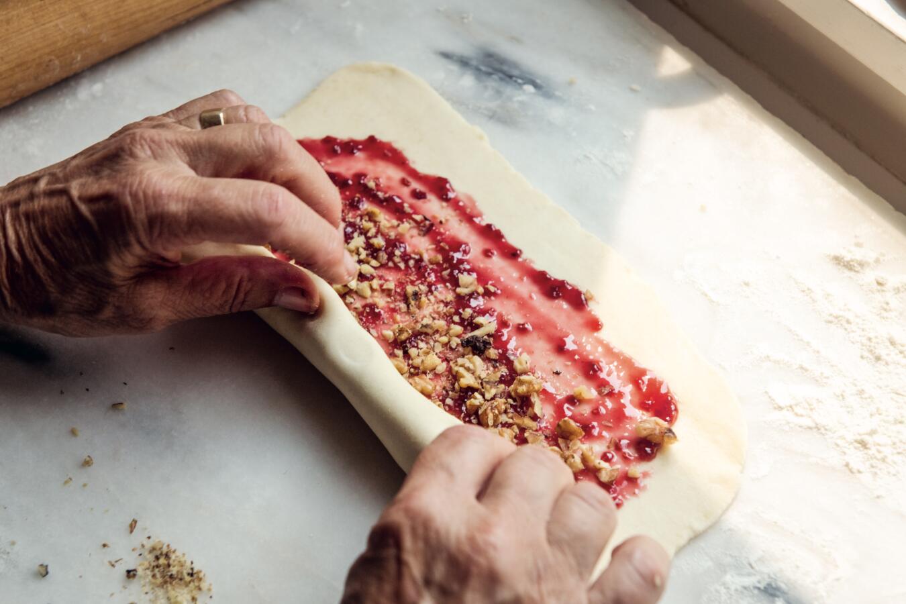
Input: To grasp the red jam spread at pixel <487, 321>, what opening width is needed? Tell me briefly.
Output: 9.4 centimeters, roughly.
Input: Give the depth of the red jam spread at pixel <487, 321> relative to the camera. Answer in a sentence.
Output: I'd say 53.2 centimeters.
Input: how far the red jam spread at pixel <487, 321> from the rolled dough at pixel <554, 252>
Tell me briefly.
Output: 5.4 centimeters
